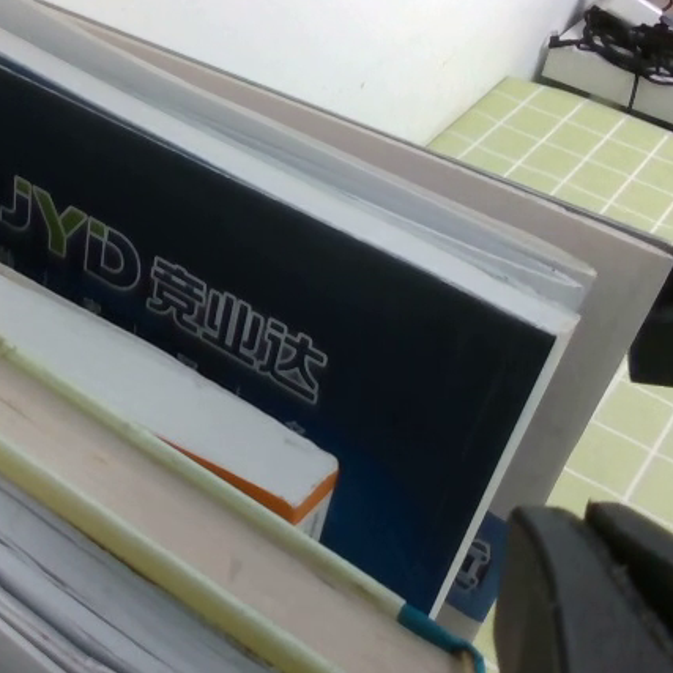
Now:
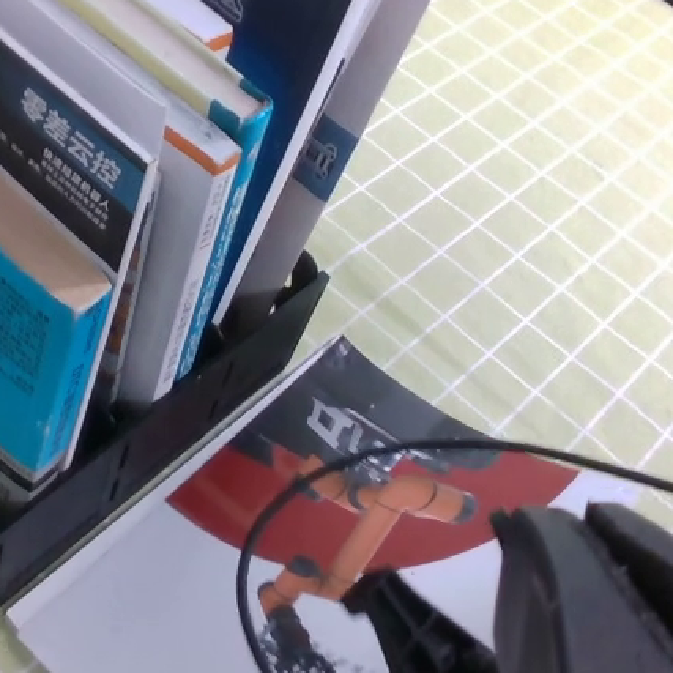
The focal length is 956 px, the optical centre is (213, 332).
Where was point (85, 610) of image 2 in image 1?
out of view
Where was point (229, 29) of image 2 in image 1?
[329, 463]
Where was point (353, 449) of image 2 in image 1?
out of view
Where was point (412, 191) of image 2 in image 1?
hidden
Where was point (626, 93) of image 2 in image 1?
out of view
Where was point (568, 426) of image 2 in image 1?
out of view
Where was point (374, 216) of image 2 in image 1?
hidden
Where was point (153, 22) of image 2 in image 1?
[191, 494]
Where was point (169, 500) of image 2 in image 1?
out of view
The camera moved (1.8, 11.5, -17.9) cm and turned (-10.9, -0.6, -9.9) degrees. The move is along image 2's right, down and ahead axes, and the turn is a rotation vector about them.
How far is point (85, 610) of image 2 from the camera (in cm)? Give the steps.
In image 1: out of view, so can't triangulate
Depth by eye ≈ 50.9 cm
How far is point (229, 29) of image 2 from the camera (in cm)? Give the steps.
In image 1: (329, 463)
Lens distortion: small
With the camera's turn undone = (329, 463) rotated by (10.9, 0.6, 9.9) degrees = (330, 300)
Shift in y = 300 − 29 = 271 px
Pixels from centre = 300 − 332 = -32 px
Depth = (focal length × move down − pixels from centre × move ahead) / shift = (956 × 11.5 − (-32) × (-17.9)) / 271 = (10994 − 572.8) / 271 = 10421.2 / 271 = 38.5 cm
